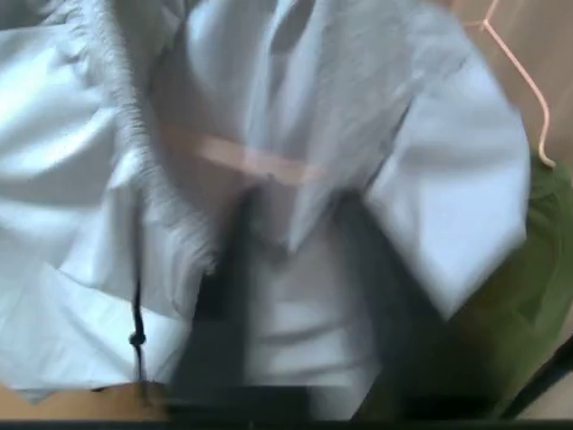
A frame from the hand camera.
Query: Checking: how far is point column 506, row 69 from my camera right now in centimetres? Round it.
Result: About 57cm
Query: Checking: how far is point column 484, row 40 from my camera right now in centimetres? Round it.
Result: About 57cm
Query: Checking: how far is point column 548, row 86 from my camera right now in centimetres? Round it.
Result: About 56cm
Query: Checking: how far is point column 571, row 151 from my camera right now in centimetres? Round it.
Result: About 59cm
